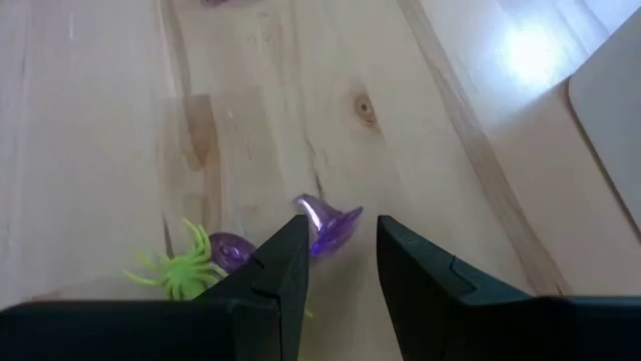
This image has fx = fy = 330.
Input: Report the horizontal and vertical correction that brings the gripper in line with the small purple trinket at (335, 224). In millimetres, please.
Output: To line the gripper up with the small purple trinket at (335, 224), it should move 5 mm to the left and 0 mm up.
